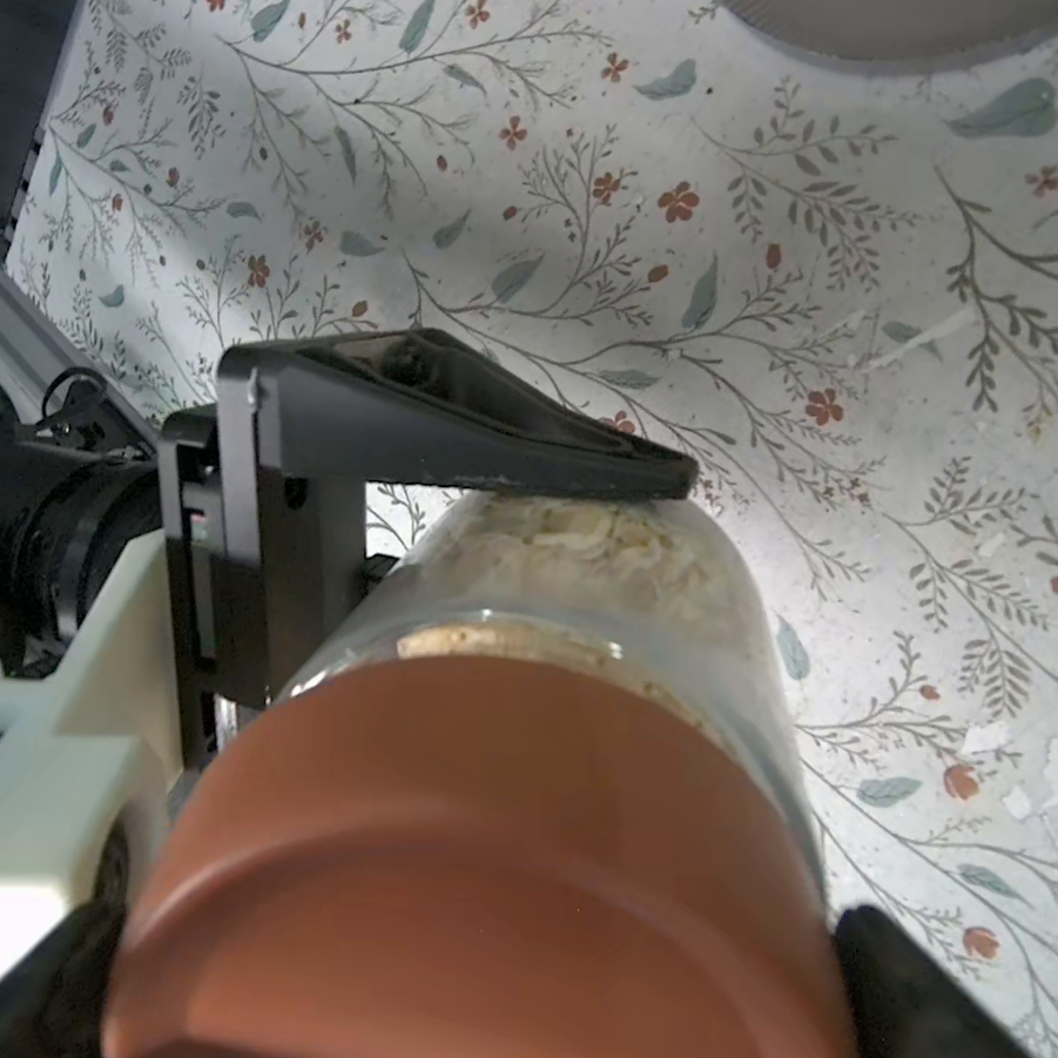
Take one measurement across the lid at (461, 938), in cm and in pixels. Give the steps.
Physical size ≈ 7.0 cm
Edges: (126, 938), (828, 938)
Apparent size = 828 - 126 = 702 px
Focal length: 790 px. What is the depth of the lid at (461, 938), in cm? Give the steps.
Distance = focal length × physical size / apparent size = 790 × 7.0 / 702 = 7.9 cm
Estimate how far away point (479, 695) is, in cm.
8.5
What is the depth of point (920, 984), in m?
0.080
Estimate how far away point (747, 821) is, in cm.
8.4
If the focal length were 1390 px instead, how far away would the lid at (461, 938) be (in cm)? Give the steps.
Distance = focal length × physical size / apparent size = 1390 × 7.0 / 702 = 13.9 cm
